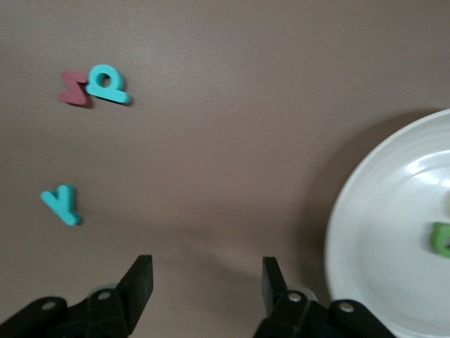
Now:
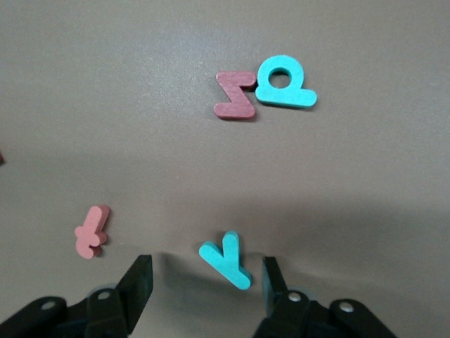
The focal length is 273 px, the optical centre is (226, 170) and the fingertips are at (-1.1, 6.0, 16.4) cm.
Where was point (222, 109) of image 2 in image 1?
[64, 96]
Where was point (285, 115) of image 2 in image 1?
[107, 105]
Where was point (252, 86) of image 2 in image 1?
[85, 83]
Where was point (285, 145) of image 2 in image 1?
[109, 127]
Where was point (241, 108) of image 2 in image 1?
[77, 97]
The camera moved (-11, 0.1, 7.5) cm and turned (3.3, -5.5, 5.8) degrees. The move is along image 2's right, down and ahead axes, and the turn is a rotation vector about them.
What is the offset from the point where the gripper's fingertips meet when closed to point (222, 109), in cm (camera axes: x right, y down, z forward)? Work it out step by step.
Match in image 1: (64, 96)
Lens distortion: small
With the camera's turn undone = (64, 96) rotated by (-3.3, 5.5, -5.8) degrees = (94, 130)
Shift in x = 94 - 222 = -128 px
Pixels from centre = 94 - 226 = -132 px
Depth = (focal length × move right - pixels from centre × move ahead) / shift = (273 × (-11) - (-132) × 7.5) / (-128) = (-3003 - (-990)) / (-128) = -2013 / (-128) = 15.7 cm
Right of the camera = (x - centre x) × depth / focal length = (222 - 226) × 15.7 / 273 = -0.2 cm
Down from the camera = (y - centre y) × depth / focal length = (109 - 170) × 15.7 / 273 = -3.5 cm
Offset = (right, down, depth) - fingertips = (-0.2, -3.5, 15.7) - (-1.1, 6.0, 16.4) = (0.9, -9.5, -0.7) cm
Is that point where the fingertips would close? no
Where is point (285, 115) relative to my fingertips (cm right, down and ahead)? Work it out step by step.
Match in image 1: (107, 105)
Lens distortion: small
With the camera's turn undone = (107, 105) rotated by (-3.3, 5.5, -5.8) degrees = (133, 134)
Shift in x = 133 - 285 = -152 px
Pixels from centre = 133 - 226 = -93 px
Depth = (focal length × move right - pixels from centre × move ahead) / shift = (273 × (-11) - (-93) × 7.5) / (-152) = (-3003 - (-697.5)) / (-152) = -2305.5 / (-152) = 15.2 cm
Right of the camera = (x - centre x) × depth / focal length = (285 - 226) × 15.2 / 273 = 3.3 cm
Down from the camera = (y - centre y) × depth / focal length = (115 - 170) × 15.2 / 273 = -3.1 cm
Offset = (right, down, depth) - fingertips = (3.3, -3.1, 15.2) - (-1.1, 6.0, 16.4) = (4.4, -9.1, -1.2) cm
Is that point where the fingertips would close? no
